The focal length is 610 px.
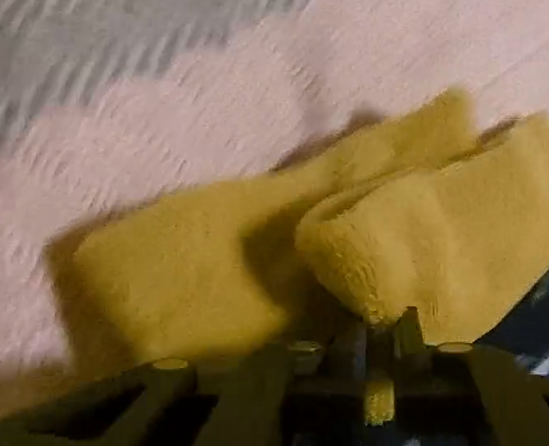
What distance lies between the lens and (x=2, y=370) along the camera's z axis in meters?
0.131

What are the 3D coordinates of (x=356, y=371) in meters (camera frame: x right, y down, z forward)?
(0.014, 0.027, 0.108)

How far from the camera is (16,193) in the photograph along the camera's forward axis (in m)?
0.143

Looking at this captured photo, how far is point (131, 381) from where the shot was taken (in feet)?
0.311

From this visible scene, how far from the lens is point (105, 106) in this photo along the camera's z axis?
16.1 cm

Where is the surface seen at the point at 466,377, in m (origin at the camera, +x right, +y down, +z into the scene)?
(0.031, 0.026, 0.097)

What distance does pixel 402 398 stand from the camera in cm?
9.7

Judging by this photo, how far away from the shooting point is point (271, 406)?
0.285ft

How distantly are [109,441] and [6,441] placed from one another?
0.048 ft

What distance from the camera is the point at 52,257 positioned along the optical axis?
144mm

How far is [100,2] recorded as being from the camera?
6.41 inches

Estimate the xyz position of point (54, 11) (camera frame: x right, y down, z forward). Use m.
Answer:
(-0.063, -0.056, 0.155)

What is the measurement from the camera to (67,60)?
156 millimetres
